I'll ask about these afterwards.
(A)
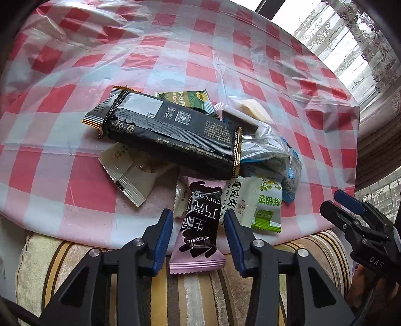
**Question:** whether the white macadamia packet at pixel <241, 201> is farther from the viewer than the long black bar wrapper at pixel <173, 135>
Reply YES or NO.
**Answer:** YES.

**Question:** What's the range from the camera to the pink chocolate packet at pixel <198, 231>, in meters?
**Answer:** 0.102 m.

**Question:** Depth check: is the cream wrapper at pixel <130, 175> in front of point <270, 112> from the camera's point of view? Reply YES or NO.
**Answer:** YES.

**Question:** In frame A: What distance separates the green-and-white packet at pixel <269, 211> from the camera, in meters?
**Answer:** 0.149 m.

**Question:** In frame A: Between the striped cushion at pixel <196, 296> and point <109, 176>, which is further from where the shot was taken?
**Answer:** Point <109, 176>.

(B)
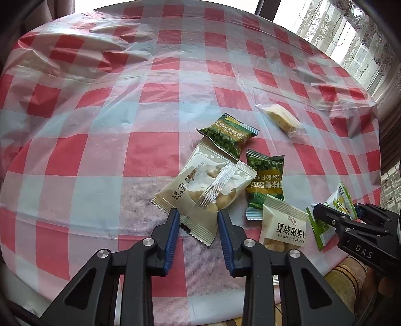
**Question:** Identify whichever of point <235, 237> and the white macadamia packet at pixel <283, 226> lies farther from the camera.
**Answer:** The white macadamia packet at pixel <283, 226>.

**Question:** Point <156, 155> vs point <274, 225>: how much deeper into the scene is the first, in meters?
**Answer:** 0.036 m.

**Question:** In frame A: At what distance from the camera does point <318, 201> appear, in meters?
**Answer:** 0.216 m.

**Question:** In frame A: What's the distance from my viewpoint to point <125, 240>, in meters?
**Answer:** 0.114 m.

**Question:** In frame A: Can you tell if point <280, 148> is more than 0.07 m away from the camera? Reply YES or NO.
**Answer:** YES.

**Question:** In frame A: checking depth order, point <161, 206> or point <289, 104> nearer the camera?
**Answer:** Point <161, 206>.

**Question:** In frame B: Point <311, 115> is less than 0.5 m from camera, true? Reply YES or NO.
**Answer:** YES.

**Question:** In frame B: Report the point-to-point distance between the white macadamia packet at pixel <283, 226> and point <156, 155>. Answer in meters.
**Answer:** 0.140 m.

